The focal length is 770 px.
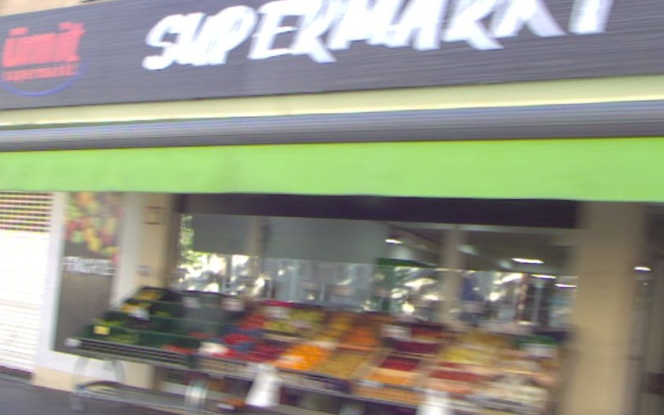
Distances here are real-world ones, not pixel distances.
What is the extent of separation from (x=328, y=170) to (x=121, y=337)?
376cm

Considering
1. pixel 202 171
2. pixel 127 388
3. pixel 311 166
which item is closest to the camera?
pixel 311 166

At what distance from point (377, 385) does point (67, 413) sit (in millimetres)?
3584

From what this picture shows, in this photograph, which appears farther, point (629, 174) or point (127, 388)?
point (127, 388)

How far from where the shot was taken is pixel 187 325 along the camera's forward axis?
783 centimetres

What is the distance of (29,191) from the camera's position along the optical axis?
6698mm

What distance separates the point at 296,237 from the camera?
11325mm

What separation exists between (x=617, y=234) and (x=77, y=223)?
6.38 meters

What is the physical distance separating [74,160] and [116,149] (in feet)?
1.69

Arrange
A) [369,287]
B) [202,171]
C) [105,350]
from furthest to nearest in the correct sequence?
[369,287] → [105,350] → [202,171]

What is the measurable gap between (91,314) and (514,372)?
5.34 metres

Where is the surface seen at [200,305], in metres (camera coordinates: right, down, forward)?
(-1.45, 1.04, 8.34)

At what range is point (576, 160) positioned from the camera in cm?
451

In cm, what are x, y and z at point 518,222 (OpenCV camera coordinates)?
(167, 14, 708)

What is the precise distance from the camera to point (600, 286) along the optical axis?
258 inches

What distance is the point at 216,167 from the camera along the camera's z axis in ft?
18.8

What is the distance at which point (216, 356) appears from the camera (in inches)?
283

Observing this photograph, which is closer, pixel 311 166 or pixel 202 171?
pixel 311 166

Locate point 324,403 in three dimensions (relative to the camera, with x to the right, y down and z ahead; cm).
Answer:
(-7, 193, 772)

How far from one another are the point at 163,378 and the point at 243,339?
183 cm

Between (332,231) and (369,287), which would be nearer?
(332,231)

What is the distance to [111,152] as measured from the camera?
6.23 m

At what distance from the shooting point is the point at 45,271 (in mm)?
9790
